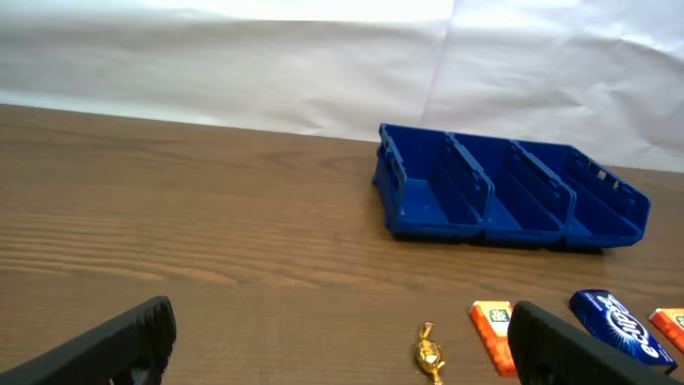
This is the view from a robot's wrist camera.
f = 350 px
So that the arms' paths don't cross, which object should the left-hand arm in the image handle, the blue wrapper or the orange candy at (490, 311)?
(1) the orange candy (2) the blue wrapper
(1) the orange candy
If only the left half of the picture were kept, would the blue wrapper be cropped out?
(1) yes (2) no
(1) yes
